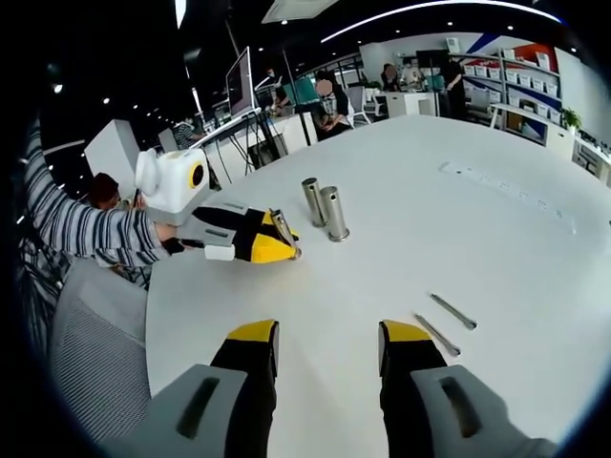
1. What distance separates point (313,379) from the camera?
5.0 inches
2. In this picture, how far from the camera is point (438,81)?
92.6 inches
3. Tell me the distance from the viewpoint to point (325,389).
4.7 inches
4. What's the depth to point (386,242)?
8.7 inches
5. If I'm looking through this camera, how far away is point (152,192)?
5.6 inches
6. Work out how much farther point (179,326) lies from the camera than point (324,372) does.
2.3 inches
